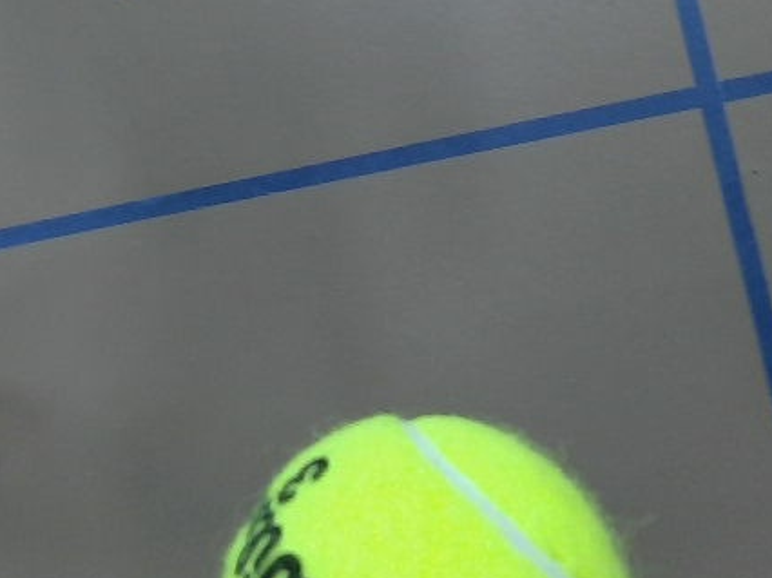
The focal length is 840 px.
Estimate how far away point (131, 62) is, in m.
0.42
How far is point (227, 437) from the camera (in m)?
0.40
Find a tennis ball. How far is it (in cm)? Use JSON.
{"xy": [435, 517], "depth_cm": 11.6}
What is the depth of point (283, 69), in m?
0.41
